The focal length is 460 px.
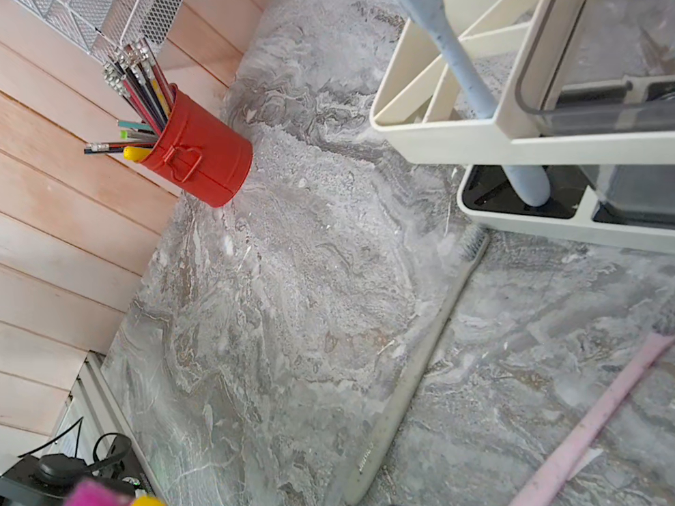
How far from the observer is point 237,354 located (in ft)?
1.439

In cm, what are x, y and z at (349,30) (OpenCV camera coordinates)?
(0.6, -22.3, 52.2)

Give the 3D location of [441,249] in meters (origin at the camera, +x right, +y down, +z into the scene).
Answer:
(0.066, -0.002, 0.346)

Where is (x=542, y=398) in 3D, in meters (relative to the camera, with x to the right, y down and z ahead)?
(0.102, 0.072, 0.271)

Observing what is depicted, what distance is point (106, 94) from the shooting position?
603mm

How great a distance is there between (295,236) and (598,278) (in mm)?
245

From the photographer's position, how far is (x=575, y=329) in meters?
0.276

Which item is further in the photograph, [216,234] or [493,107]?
[216,234]

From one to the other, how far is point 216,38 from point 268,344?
0.487 meters

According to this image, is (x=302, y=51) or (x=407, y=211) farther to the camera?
(x=302, y=51)

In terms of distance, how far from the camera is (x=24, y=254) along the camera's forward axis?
565 millimetres

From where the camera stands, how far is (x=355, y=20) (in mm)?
519

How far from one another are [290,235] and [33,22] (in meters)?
0.438

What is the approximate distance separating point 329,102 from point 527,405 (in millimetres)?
332

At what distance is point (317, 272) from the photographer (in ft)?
1.355

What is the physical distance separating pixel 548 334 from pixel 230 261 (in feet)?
1.063

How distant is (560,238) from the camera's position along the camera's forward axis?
30.1cm

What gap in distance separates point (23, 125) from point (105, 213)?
15.7 cm

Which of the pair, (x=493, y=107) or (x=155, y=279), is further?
(x=155, y=279)

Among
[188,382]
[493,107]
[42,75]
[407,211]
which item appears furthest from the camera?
[42,75]

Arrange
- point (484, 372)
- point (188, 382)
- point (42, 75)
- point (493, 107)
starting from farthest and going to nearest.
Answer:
point (42, 75) → point (188, 382) → point (484, 372) → point (493, 107)

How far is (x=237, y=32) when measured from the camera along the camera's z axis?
0.711m

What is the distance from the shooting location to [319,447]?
34.0 cm
